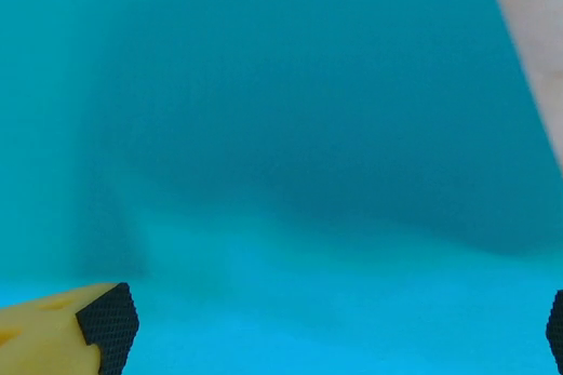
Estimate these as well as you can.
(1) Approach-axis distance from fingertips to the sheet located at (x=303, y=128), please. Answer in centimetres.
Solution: 2.6 centimetres along the approach axis.
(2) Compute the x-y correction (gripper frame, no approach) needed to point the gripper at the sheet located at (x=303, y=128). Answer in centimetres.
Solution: Move 1.0 centimetres left and 3.2 centimetres up.
